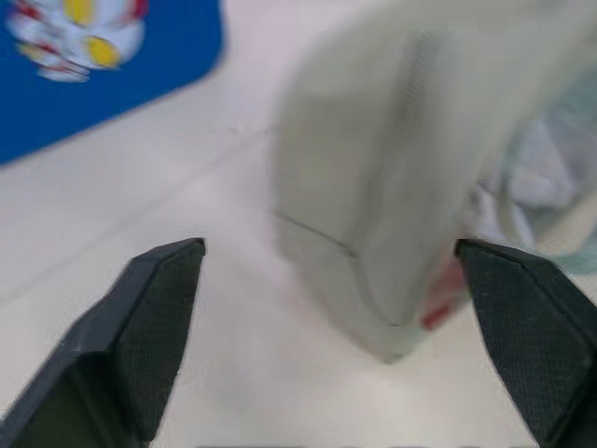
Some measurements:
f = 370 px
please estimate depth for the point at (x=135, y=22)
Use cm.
roughly 29.4 cm
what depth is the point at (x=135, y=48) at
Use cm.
roughly 30.6 cm
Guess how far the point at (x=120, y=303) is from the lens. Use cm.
roughly 6.5 cm
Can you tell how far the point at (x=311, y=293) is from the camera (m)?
roughly 0.230 m
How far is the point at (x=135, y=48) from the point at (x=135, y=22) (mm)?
roughly 20 mm
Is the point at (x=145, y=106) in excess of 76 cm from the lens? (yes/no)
no
